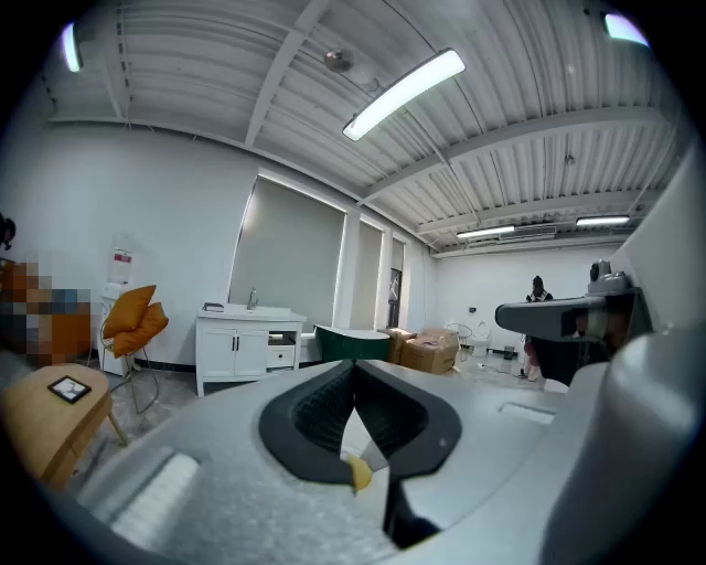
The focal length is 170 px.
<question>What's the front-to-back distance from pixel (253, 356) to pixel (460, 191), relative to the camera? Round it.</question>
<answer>0.8 m</answer>
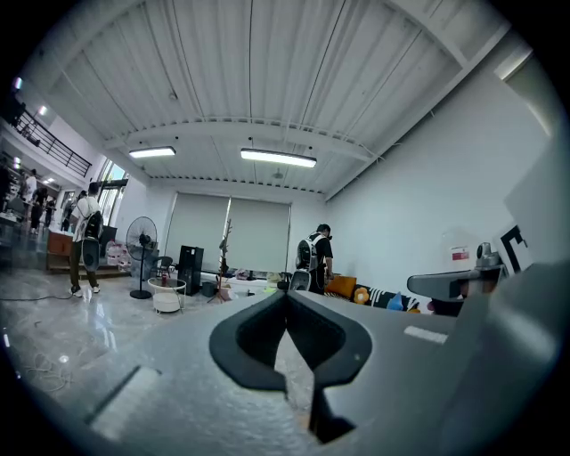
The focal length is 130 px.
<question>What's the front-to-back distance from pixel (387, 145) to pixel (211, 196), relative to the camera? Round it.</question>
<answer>2.3 m</answer>
